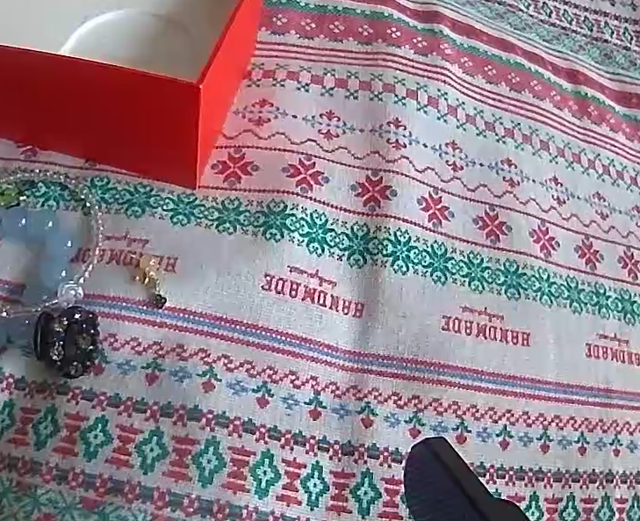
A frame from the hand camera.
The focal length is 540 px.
In this image, the depth of the point at (117, 171) is roughly 20.2 cm.
The point at (429, 370) lies at roughly 19.4 cm from the camera.
In the comparison between the point at (557, 209) and the point at (55, 409), the closer to the camera is the point at (55, 409).
Of the pair the point at (254, 444) and the point at (307, 157), the one farther out is the point at (307, 157).
Relative to the camera, the point at (466, 268) sits at a depth of 21.7 cm.
As the crow flies, the point at (55, 409) to the point at (429, 370) is 13.1 cm.
The real-world distance between the point at (254, 444) and the point at (466, 268) is approximately 11.1 cm.
